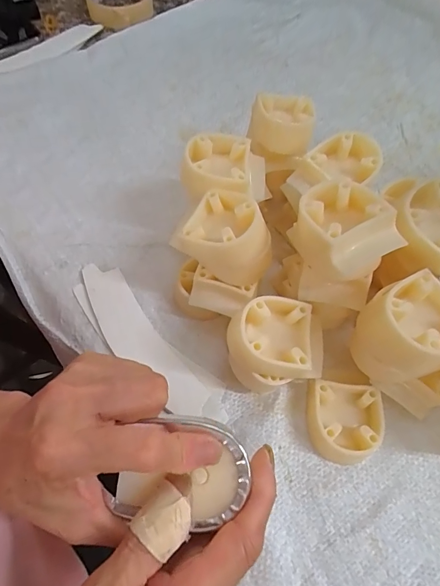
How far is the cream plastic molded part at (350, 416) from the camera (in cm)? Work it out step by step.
Edge pixels: (345, 384), (345, 465)
Physical size ~ 5.6 cm
Size in the image = 465 - 384 = 81 px
Focal length ~ 360 px
Depth = focal length * physical size / size in the image = 360 * 5.6 / 81 = 24.9 cm
